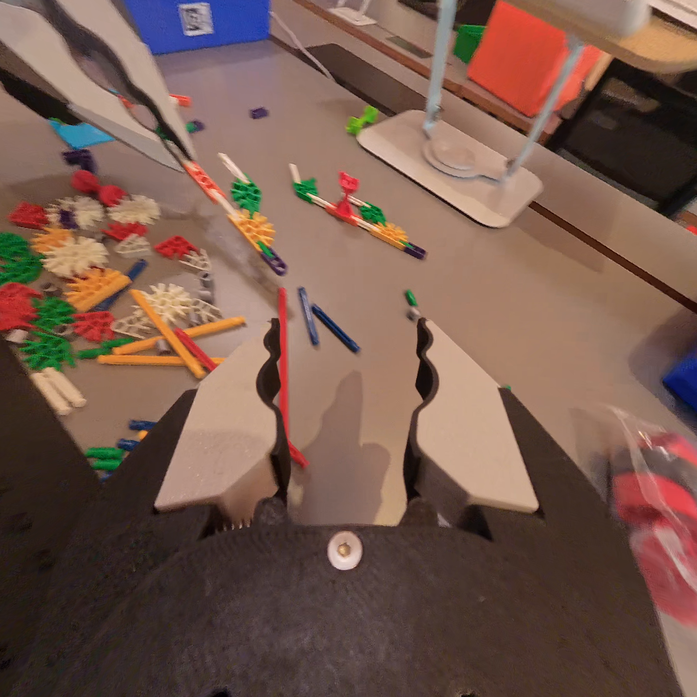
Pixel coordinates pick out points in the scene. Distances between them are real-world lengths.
pixel (408, 126)–pixel (415, 228) distance: 213 mm
pixel (351, 419)/pixel (415, 228) closer to camera: pixel (351, 419)
depth of pixel (158, 472): 65 mm
nearest to cam (pixel (408, 126)|pixel (245, 484)): pixel (245, 484)
depth reading for pixel (308, 189): 314 mm
